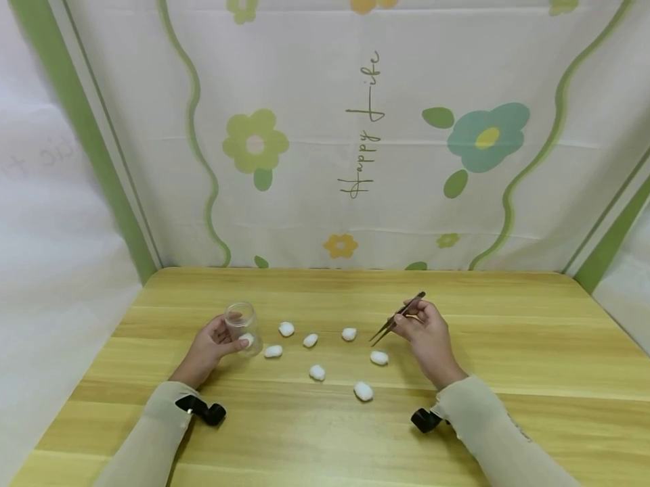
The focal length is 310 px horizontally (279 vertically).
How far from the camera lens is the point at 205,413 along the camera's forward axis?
0.47 m

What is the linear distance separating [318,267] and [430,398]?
38.6 centimetres

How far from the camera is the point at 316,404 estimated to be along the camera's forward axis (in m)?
0.51

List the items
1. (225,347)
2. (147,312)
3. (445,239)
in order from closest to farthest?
(225,347) → (147,312) → (445,239)

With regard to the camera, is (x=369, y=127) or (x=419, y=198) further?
(x=419, y=198)

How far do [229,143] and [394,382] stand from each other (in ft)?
1.85

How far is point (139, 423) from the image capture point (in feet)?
1.36

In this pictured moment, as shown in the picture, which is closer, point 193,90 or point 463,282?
point 193,90

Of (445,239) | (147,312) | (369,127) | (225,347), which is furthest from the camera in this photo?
(445,239)

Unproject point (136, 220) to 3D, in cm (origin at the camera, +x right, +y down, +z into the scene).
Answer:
(-44.8, -6.2, 70.3)

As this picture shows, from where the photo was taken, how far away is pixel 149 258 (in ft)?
2.50

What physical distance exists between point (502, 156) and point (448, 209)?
0.14 m

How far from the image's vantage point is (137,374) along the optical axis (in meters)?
0.54

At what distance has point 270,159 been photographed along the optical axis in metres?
0.61

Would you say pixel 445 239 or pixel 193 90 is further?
pixel 445 239

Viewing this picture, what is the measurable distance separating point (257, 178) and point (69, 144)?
0.33 metres

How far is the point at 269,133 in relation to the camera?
577 mm

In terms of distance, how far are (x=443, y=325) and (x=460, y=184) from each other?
1.020 ft

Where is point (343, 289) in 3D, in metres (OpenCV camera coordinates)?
(0.041, 0.118, 0.746)

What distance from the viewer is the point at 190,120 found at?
568 millimetres

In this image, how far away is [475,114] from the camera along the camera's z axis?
0.56 meters

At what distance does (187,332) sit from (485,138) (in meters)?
0.70

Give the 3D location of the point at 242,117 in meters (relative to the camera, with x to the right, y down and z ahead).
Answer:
(-0.149, -0.252, 0.555)
